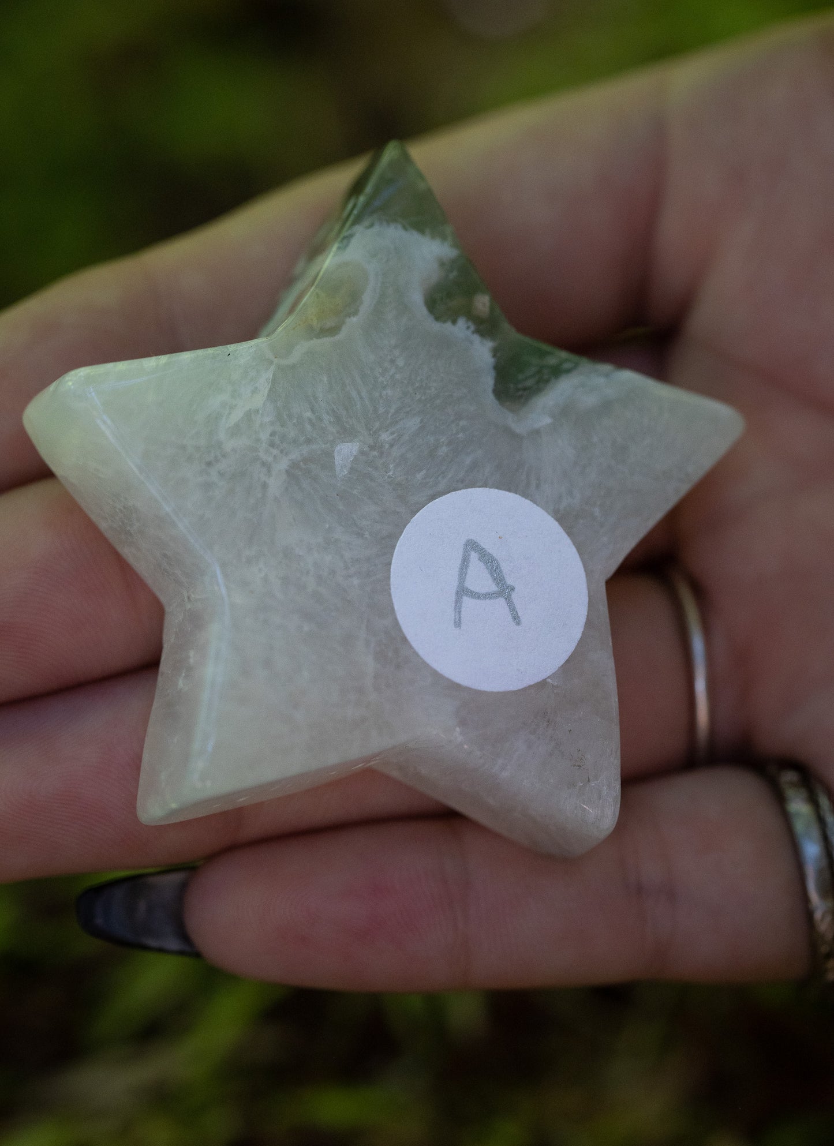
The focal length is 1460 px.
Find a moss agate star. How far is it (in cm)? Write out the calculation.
Pixel: (380, 534)
Edge pixels: (254, 339), (593, 843)
Span in the image = √((593 - 254)² + (843 - 339)²) = 607 px
Physical span ≈ 4.0 cm
Distance = focal length × physical span / span in the image = 1460 × 4.0 / 607 = 9.6 cm
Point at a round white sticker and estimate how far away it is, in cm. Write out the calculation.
Pixel: (489, 590)
Edge pixels: (427, 505), (549, 675)
Span in the image = √((549 - 427)² + (675 - 505)²) = 209 px
Physical span ≈ 1.4 cm
Distance = focal length × physical span / span in the image = 1460 × 1.4 / 209 = 9.8 cm
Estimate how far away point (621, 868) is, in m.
0.105
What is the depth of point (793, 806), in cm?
10.8
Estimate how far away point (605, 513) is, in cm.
10.0
